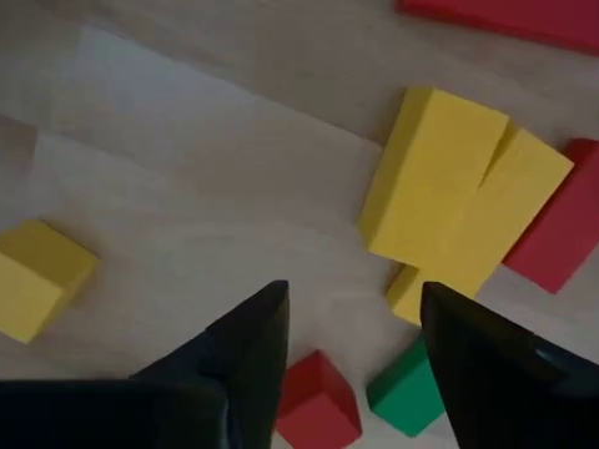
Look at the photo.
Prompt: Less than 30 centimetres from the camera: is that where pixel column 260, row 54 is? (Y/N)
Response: Y

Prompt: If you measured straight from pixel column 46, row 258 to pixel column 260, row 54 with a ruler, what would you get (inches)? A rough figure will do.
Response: Roughly 4 inches

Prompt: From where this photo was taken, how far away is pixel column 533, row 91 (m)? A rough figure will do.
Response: Roughly 0.16 metres

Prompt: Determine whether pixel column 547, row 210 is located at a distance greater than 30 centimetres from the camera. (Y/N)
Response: N

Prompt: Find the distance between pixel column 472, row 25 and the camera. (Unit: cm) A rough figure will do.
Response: Roughly 15 centimetres

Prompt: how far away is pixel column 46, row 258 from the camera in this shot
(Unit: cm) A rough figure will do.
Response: Roughly 15 centimetres

